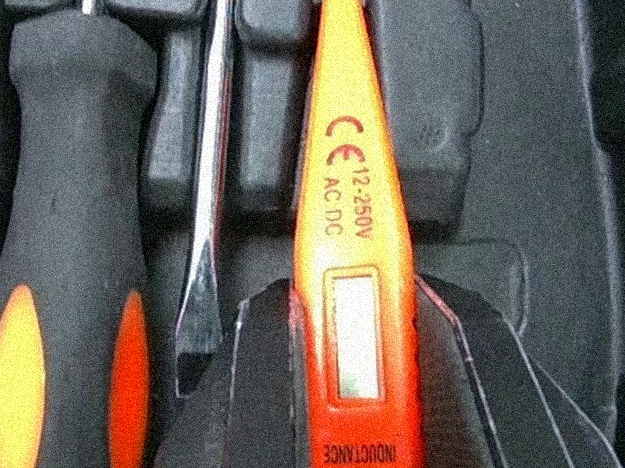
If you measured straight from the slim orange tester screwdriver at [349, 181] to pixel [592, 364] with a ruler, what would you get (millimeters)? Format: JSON {"value_mm": 62}
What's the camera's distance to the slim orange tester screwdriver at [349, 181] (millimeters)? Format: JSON {"value_mm": 95}
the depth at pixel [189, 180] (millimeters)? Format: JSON {"value_mm": 102}
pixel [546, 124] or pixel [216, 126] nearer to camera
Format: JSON {"value": "pixel [216, 126]"}
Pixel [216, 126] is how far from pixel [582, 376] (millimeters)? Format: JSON {"value_mm": 82}
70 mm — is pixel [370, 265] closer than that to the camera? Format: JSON {"value": false}
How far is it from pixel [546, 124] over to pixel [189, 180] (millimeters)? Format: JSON {"value_mm": 72}
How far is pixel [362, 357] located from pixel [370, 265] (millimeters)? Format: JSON {"value_mm": 13}
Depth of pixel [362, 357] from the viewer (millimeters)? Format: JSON {"value_mm": 86}
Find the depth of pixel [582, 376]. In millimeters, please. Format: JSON {"value_mm": 116}
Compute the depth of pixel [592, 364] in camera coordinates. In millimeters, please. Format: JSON {"value_mm": 117}
